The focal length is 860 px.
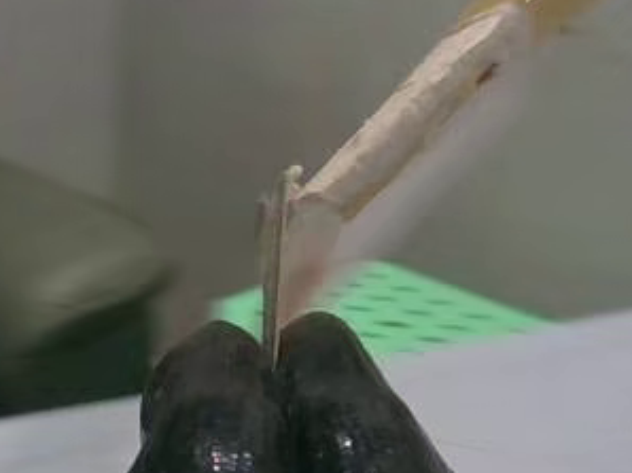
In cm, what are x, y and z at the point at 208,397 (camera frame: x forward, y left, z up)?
(7.4, 0.9, -1.4)

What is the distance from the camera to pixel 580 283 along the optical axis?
0.907 m

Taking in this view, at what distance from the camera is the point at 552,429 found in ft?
1.174

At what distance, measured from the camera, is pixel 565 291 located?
35.98 inches

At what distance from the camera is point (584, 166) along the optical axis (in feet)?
2.967

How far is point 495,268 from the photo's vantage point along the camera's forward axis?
3.132ft

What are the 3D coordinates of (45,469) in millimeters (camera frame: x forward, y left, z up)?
(269, 89, -77)

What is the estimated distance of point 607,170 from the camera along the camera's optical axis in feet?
2.946

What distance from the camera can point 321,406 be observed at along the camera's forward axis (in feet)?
0.241

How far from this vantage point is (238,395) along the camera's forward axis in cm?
7.5

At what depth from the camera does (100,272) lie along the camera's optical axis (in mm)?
858

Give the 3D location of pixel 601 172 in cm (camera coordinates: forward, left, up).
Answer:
(90.0, -27.5, 6.0)
